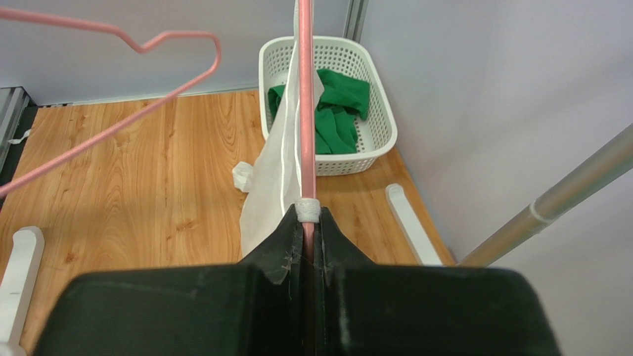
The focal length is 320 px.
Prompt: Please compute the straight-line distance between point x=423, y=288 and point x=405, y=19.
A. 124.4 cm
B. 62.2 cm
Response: B. 62.2 cm

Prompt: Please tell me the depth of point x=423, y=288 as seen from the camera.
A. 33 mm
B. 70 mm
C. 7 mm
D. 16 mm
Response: A. 33 mm

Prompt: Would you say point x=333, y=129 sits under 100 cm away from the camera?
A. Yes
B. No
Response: A. Yes

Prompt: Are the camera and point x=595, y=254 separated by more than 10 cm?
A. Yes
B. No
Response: A. Yes

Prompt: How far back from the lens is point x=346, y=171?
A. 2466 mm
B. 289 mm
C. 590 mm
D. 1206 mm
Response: C. 590 mm

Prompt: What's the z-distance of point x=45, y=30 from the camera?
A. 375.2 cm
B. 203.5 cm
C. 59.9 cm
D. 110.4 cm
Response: C. 59.9 cm

